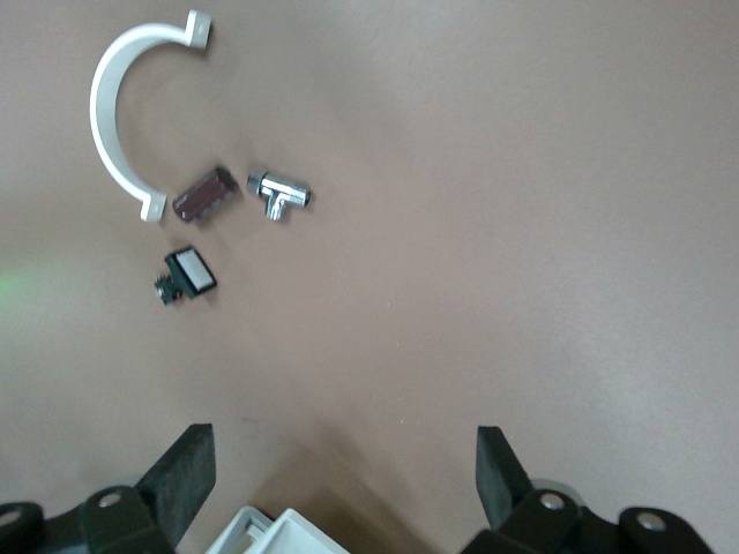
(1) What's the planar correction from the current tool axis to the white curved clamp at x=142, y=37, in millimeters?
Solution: 203mm to the left and 265mm up
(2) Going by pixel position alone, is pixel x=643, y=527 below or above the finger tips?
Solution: Below
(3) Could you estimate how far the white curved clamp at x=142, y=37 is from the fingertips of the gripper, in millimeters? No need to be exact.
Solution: Approximately 428mm
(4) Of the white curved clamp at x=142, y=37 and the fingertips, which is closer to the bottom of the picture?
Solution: The fingertips
